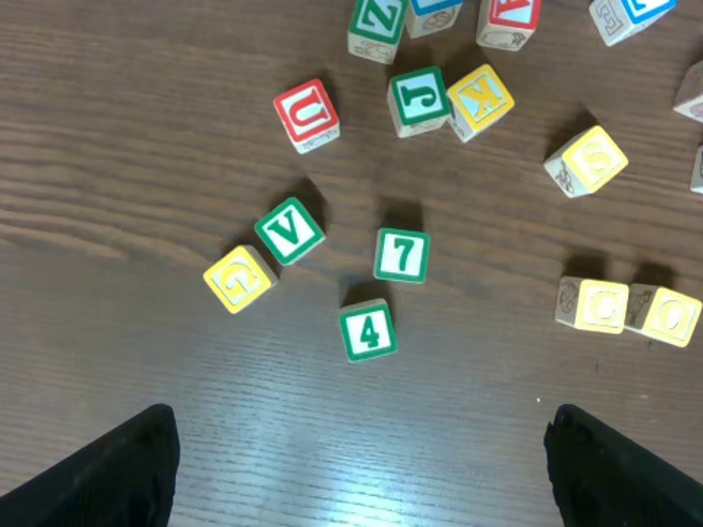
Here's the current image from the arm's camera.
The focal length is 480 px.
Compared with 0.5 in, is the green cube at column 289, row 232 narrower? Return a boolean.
false
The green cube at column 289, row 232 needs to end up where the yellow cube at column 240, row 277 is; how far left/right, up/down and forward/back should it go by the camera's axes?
left: 1.1 in; down: 1.0 in; forward: 0.0 in
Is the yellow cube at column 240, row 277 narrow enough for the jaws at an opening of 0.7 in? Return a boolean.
false
